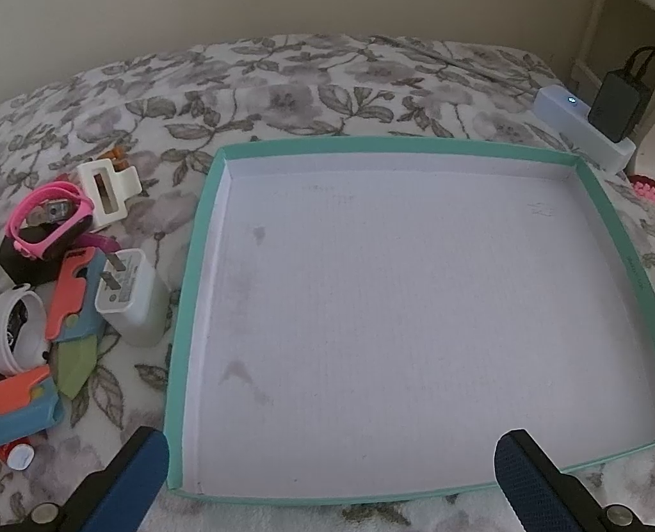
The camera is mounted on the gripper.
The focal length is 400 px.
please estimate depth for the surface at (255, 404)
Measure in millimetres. 194 millimetres
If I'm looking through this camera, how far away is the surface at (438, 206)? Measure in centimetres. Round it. 27 centimetres
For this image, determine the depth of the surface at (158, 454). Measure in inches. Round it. 4 inches
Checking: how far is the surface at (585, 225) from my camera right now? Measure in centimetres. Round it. 27 centimetres
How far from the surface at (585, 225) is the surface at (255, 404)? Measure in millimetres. 276 millimetres
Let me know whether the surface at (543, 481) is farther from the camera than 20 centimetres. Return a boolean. false
